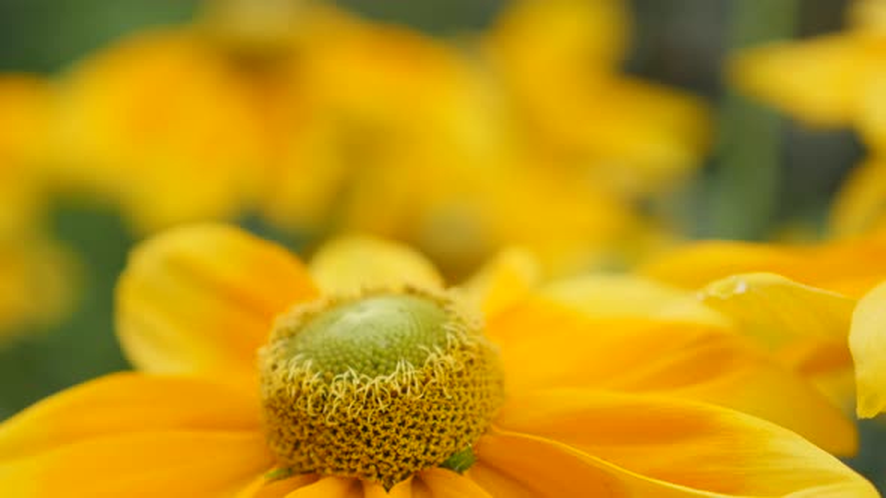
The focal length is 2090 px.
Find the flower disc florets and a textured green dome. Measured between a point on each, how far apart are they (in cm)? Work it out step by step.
Flower disc florets: at (379, 386), depth ≈ 16.5 cm
Textured green dome: at (373, 335), depth ≈ 16.8 cm
Offset in the image plane ≈ 0.4 cm
Depth offset = 16.8 - 16.5 = 0.3 cm
Distance = √(offset in the image plane² + depth offset²) = √(0.4² + 0.3²) = 0.5 cm
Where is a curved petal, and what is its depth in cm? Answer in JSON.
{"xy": [662, 366], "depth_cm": 17.1}
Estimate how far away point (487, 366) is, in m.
0.17
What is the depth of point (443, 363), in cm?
16.8
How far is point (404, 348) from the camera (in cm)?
16.8
